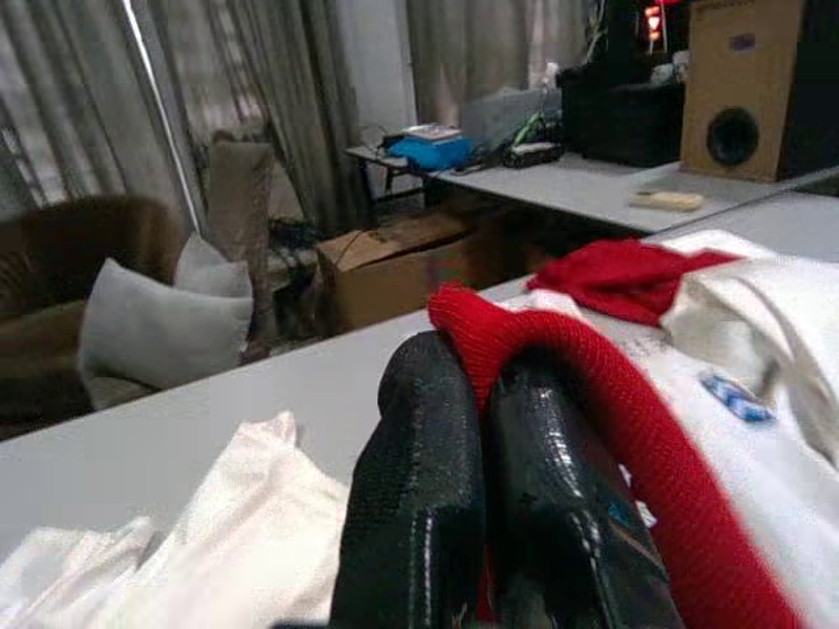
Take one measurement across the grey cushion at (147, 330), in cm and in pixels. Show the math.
Real size ~ 33.9 cm
Edge pixels: (86, 314), (239, 356)
Size in pixels = sqrt((239 - 86)**2 + (356 - 314)**2) = 159 px
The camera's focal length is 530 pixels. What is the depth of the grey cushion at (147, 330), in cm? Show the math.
Distance from the camera = focal length * real size / size in pixels = 530 * 33.9 / 159 = 113.0 cm
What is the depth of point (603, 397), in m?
0.078
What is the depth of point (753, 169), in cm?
97.6
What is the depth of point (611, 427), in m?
0.078
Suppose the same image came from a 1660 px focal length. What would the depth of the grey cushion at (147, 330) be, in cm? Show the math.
Distance from the camera = focal length * real size / size in pixels = 1660 * 33.9 / 159 = 353.9 cm
